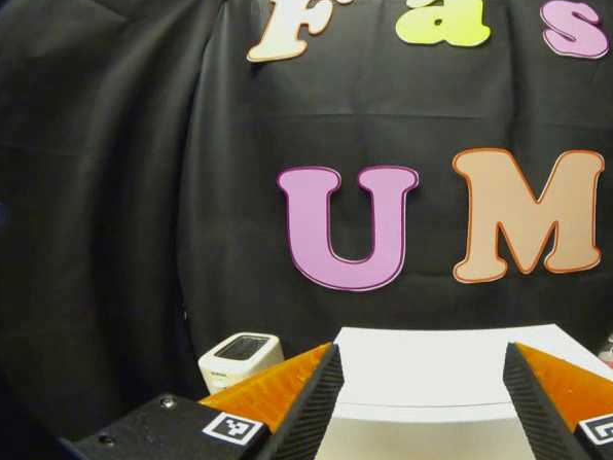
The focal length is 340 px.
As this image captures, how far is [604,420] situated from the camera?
1.82 inches

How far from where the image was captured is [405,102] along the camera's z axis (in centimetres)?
59.9

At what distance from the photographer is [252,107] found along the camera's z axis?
0.757m

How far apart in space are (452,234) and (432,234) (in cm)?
3.8

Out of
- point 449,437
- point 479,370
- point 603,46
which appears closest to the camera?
point 449,437

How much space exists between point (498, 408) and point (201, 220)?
2.471ft

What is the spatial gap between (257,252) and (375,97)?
1.551 ft

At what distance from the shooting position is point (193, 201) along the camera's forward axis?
810 millimetres

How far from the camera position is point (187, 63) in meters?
0.782

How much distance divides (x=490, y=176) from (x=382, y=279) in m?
0.312

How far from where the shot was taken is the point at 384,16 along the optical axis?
630mm

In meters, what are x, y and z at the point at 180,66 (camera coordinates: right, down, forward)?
(-0.389, -0.472, 0.760)

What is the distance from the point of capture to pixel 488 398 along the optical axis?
28.8cm

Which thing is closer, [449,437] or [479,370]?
[449,437]

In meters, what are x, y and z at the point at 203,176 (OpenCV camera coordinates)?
(-0.272, -0.143, 0.808)

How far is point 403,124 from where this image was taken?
0.599m

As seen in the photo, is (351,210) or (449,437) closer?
(449,437)

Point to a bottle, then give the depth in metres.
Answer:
(611, 350), 0.405 metres
